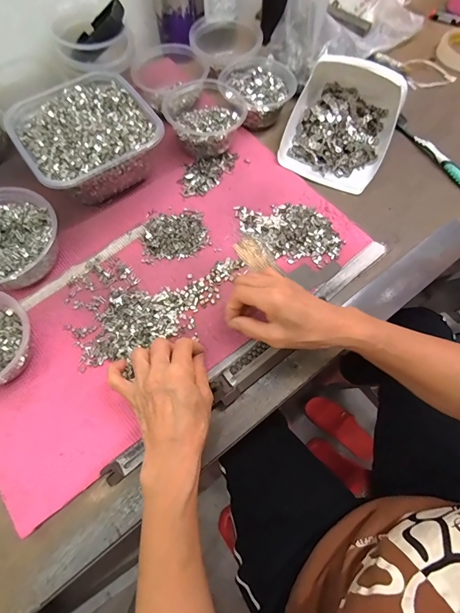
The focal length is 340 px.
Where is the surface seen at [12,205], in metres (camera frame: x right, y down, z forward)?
(-0.277, -0.129, 0.429)

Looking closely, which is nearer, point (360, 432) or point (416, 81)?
point (416, 81)

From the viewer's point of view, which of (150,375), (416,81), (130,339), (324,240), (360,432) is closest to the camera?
(150,375)

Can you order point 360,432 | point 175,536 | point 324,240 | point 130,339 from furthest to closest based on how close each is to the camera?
point 360,432
point 324,240
point 130,339
point 175,536

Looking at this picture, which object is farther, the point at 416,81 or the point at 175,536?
the point at 416,81

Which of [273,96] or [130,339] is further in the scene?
[273,96]

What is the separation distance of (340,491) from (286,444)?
0.107m

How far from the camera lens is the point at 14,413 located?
1.217 feet

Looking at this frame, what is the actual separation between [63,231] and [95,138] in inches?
5.16

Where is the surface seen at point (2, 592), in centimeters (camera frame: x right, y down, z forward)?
(-21.3, 26.8, 31.6)

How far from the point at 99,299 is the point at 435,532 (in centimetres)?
42.1

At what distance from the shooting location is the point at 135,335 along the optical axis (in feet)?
1.309

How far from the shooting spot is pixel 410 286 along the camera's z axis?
437 mm

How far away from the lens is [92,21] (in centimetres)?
50.3

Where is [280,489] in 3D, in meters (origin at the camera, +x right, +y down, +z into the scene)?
(0.082, 0.295, 0.542)

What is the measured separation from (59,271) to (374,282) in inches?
16.19

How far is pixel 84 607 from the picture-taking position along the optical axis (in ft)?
2.385

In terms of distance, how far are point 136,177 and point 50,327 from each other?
9.27 inches

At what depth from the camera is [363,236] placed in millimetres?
462

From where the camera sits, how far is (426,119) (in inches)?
21.62

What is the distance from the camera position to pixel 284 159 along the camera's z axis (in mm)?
514

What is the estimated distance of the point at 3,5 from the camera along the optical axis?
472 millimetres

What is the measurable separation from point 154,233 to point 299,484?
0.451 metres
